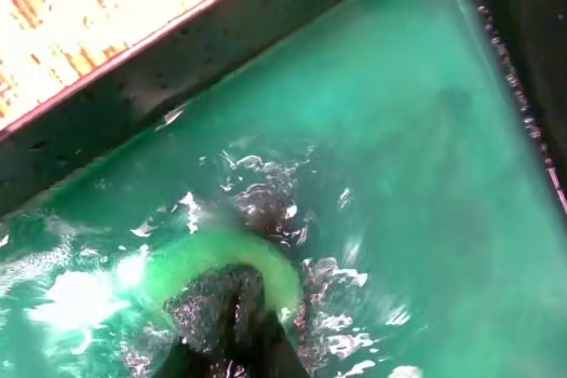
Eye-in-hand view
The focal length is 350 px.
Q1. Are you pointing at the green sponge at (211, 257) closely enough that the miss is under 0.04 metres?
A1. Yes

